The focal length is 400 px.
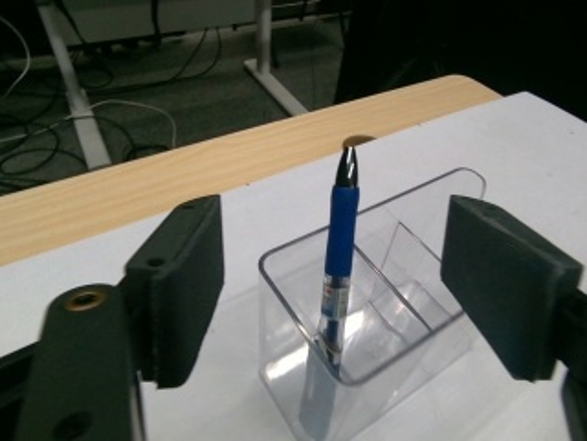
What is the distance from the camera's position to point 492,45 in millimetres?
989

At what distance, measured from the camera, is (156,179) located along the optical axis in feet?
1.196

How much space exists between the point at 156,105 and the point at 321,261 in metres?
1.548

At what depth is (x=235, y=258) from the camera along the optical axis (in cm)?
28.4

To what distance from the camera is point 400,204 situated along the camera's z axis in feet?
0.647

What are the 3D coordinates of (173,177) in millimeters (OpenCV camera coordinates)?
(-109, -39, 368)

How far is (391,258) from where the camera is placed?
21.7 cm

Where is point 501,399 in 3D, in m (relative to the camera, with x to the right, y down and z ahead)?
(0.121, 0.104, 0.224)

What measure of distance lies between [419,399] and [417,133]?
0.270m

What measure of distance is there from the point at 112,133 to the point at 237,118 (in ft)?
1.463

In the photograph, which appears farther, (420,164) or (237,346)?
(420,164)

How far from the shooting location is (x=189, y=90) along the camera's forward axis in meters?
1.649

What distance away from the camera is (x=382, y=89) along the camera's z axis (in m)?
1.331

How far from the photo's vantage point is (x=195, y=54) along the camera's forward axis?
6.131 ft

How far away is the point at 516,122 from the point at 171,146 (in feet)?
3.905

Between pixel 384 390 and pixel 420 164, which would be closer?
pixel 384 390

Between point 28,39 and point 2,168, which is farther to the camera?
point 28,39
